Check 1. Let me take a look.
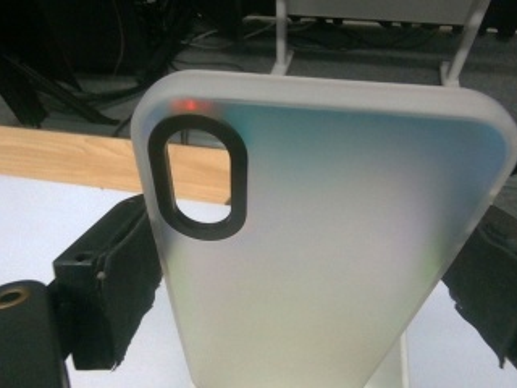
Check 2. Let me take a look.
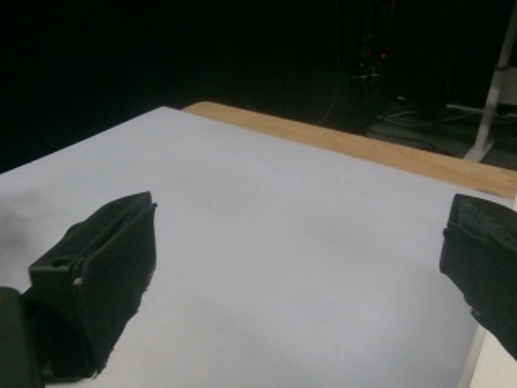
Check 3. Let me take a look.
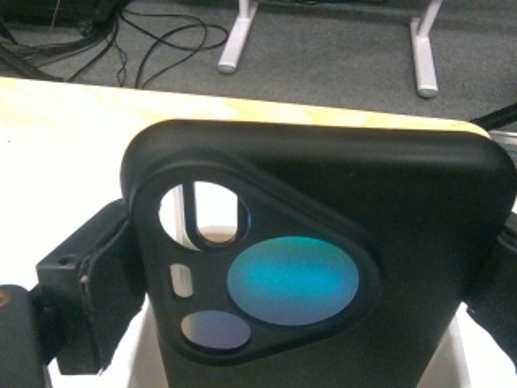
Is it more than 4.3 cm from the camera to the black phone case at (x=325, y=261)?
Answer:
Yes
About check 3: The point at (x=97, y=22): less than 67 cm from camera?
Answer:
No
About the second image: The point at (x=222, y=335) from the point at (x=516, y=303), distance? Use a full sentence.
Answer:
The real-world distance between the point at (x=222, y=335) and the point at (x=516, y=303) is approximately 21.9 cm.
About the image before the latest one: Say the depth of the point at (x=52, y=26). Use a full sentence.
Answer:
The z-distance from the camera to the point at (x=52, y=26) is 102.5 cm.
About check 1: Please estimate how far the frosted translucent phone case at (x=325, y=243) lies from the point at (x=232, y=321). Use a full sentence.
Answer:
From the frosted translucent phone case at (x=325, y=243) to the point at (x=232, y=321) it is 3.8 cm.
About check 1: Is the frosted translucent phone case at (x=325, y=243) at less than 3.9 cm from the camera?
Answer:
No
